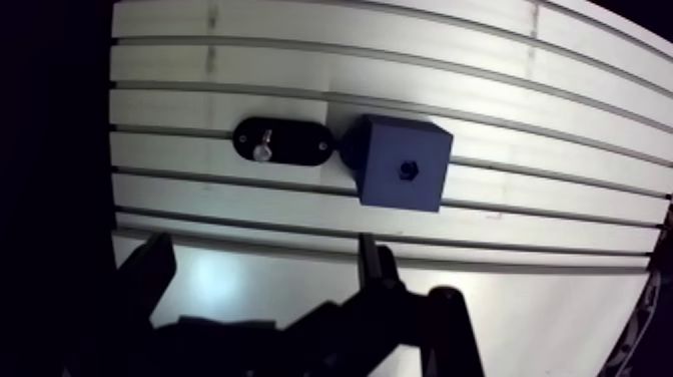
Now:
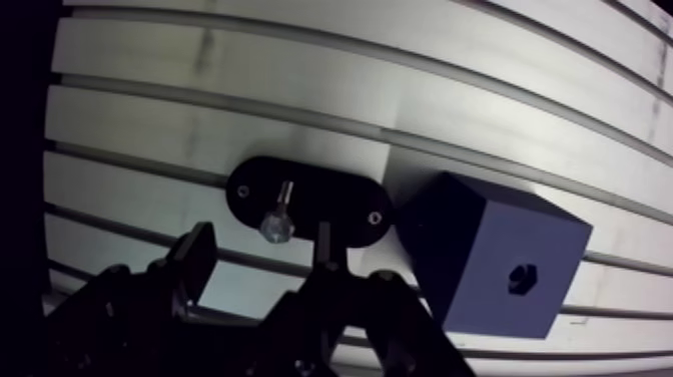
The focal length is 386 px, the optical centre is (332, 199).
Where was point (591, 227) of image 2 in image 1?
[452, 136]
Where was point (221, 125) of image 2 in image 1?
[226, 102]
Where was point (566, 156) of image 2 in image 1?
[454, 96]
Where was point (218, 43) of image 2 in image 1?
[219, 53]
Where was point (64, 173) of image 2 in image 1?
[125, 145]
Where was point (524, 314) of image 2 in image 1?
[417, 195]
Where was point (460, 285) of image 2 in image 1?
[367, 176]
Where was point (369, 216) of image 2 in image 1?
[319, 145]
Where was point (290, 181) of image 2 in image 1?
[270, 129]
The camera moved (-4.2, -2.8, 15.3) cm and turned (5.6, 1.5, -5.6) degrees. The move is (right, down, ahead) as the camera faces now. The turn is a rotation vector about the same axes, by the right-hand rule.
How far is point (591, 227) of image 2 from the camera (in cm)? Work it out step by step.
Same point in image 1: (452, 136)
Lens distortion: too large to triangulate
Depth by eye ≈ 17.8 cm
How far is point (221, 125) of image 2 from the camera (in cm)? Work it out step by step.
Same point in image 1: (226, 102)
Lens distortion: small
Without the rotation = (226, 102) rotated by (-5.6, -1.5, 5.6) degrees = (225, 131)
Parallax in y = 131 − 125 = 6 px, too small to triangulate
Depth by eye ≈ 23.0 cm
